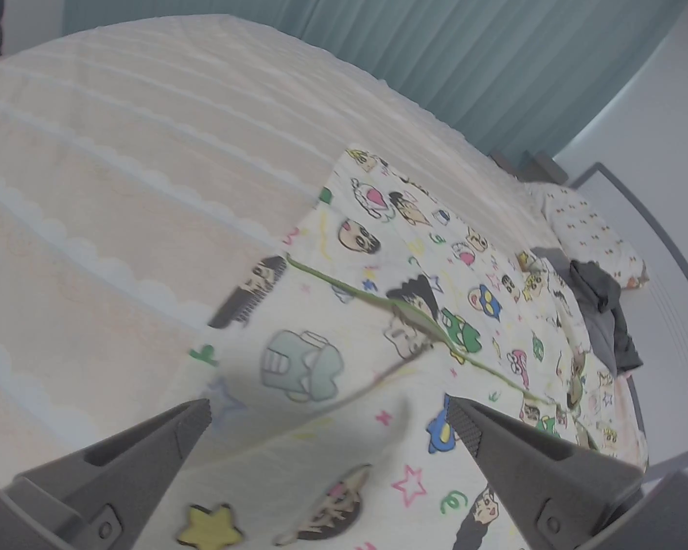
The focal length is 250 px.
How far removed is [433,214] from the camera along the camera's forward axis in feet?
1.07

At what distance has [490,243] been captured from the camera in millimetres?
357

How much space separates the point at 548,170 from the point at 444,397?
5.767 ft

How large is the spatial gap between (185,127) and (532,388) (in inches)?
17.88

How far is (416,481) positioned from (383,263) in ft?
0.51

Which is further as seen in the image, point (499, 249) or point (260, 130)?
point (499, 249)

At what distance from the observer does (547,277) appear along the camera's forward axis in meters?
0.38

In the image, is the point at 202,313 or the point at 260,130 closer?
the point at 202,313

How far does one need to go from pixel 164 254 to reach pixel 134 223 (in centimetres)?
3.3

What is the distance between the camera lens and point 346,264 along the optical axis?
0.18 m

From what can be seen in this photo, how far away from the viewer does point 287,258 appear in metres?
0.17

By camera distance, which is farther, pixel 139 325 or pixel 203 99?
pixel 203 99

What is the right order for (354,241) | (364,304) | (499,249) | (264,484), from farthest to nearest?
(499,249)
(354,241)
(364,304)
(264,484)

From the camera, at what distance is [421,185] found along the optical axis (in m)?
0.36

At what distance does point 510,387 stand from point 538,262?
28.9 centimetres

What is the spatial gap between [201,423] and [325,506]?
0.220 ft

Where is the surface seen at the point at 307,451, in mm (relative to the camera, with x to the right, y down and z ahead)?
(-16, 82, 102)

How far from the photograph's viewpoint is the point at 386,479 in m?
0.11

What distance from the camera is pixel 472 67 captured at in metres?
1.02

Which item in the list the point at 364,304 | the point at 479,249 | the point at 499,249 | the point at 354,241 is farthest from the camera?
the point at 499,249

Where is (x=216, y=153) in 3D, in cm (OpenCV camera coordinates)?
(-11.2, -10.9, 19.5)

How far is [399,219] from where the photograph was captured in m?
0.27

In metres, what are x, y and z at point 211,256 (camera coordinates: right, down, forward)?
(-0.082, -0.012, 0.144)
